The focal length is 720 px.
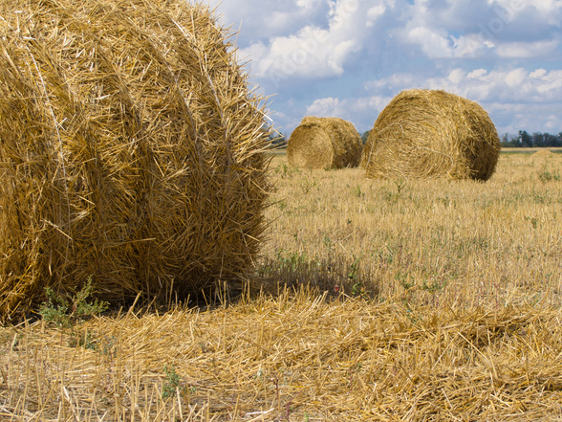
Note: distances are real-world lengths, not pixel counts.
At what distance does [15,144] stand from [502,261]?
458cm

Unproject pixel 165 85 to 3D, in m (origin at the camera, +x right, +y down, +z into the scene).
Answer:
(-0.85, -0.93, 5.27)

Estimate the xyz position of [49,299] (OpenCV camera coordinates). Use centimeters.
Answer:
(-164, 62, 507)

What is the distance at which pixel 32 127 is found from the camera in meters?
4.78

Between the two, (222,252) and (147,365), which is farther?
(222,252)

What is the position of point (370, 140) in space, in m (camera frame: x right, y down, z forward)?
(2.12, -1.69, 17.21)

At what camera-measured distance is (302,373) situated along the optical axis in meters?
4.03

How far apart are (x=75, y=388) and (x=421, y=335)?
2056 mm

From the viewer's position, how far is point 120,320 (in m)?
5.22

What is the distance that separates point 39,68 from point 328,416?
3.02 metres

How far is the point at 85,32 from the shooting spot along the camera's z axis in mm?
5155

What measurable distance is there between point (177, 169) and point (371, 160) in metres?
12.5

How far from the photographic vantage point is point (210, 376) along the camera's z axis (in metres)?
4.04

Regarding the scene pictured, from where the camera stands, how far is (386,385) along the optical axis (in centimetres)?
376

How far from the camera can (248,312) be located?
546 cm

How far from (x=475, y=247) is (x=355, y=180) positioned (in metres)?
8.82

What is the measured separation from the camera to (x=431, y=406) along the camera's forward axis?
11.7 ft

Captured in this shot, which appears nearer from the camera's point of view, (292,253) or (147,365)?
(147,365)

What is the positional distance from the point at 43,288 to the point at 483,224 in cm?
560

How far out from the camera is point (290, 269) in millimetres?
6635

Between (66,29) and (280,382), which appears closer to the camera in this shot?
(280,382)

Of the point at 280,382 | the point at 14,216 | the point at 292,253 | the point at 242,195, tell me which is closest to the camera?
the point at 280,382

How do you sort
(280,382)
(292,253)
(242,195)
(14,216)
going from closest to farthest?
(280,382)
(14,216)
(242,195)
(292,253)
